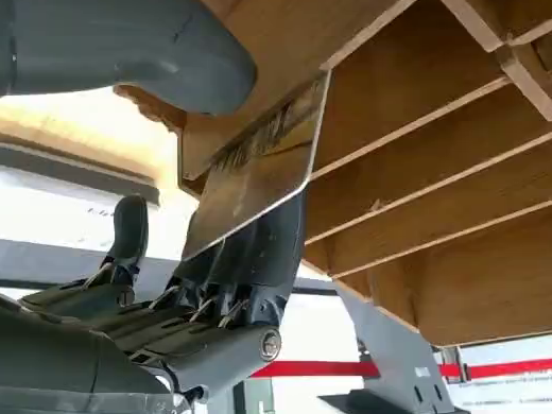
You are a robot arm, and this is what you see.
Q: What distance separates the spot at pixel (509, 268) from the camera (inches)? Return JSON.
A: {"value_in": 7.5}
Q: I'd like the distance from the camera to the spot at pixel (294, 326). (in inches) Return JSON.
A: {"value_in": 141.3}
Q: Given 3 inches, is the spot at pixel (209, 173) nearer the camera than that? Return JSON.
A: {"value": false}
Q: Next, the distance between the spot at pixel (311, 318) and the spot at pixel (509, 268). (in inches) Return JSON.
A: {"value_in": 142.7}
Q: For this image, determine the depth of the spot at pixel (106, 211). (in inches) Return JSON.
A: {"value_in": 11.9}
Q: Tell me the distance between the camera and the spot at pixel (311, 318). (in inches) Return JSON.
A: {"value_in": 145.8}
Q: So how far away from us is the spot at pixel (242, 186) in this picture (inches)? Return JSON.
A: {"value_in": 4.8}
